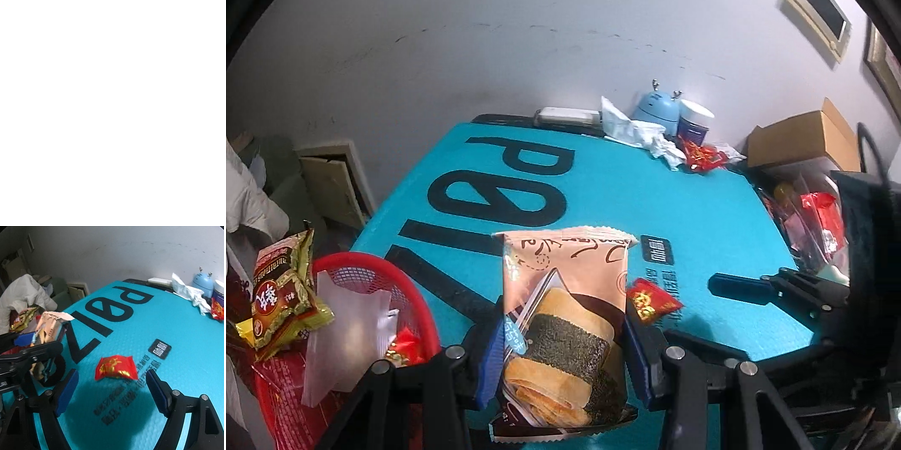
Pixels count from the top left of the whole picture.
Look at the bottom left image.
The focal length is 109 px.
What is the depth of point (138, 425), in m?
0.12
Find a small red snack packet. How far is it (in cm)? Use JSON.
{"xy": [116, 368], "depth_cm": 15.5}
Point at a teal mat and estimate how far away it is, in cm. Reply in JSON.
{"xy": [194, 344], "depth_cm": 18.1}
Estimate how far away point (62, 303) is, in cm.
95.6
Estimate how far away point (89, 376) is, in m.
0.18
